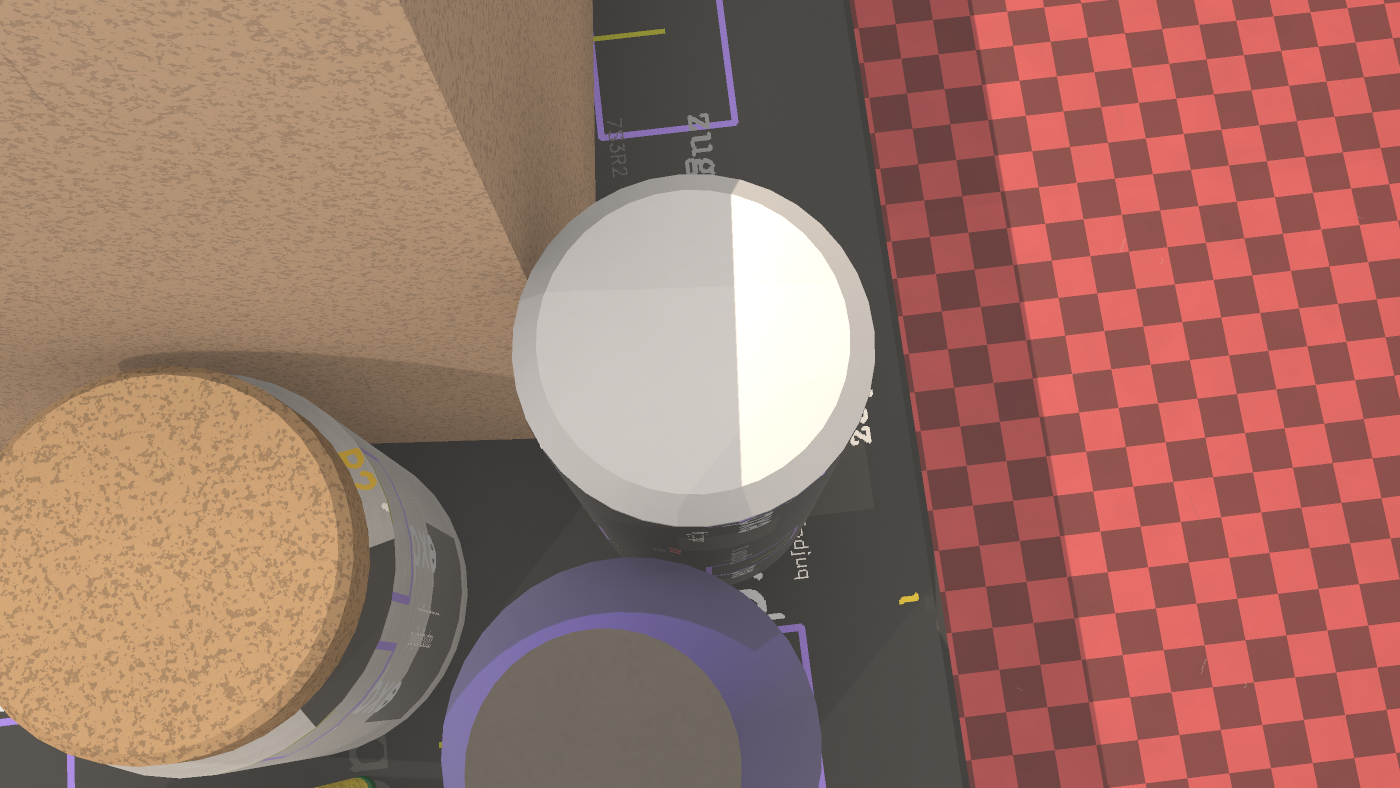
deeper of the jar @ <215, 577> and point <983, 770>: point <983, 770>
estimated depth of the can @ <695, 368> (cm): 19
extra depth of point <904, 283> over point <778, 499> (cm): 101
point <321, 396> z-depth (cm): 28
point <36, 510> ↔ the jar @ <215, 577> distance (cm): 3
